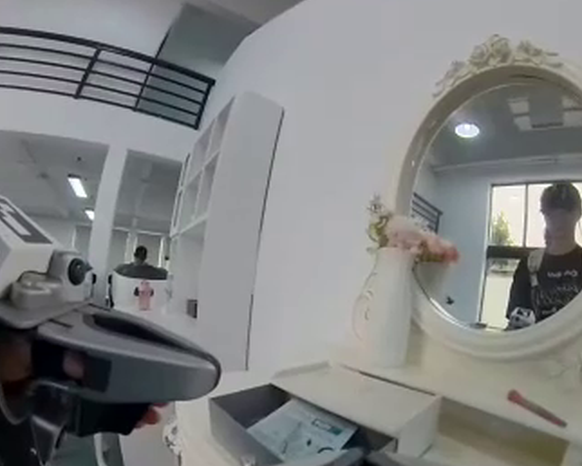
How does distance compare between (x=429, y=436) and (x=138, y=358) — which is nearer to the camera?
(x=138, y=358)

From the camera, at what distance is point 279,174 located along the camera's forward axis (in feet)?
4.316

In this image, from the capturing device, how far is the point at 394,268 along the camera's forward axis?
502 mm

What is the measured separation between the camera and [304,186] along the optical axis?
1.082 metres

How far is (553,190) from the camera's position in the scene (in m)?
0.367

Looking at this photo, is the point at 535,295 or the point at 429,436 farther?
the point at 535,295

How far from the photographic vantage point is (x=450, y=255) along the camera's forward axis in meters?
0.519

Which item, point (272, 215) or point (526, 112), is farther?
point (272, 215)

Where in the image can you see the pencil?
[537,403]

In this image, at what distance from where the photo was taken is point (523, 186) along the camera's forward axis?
42.2 cm

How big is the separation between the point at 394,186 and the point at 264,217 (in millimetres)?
781

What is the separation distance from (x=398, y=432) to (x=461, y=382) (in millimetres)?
230

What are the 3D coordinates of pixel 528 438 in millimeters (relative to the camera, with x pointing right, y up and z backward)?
(360, -303, -232)

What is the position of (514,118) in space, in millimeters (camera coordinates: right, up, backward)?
(438, 282, -468)

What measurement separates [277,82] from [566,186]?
1.658 meters

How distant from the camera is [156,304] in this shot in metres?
2.008

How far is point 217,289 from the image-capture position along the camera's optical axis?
3.950ft

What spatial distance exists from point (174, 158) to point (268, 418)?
3548 millimetres
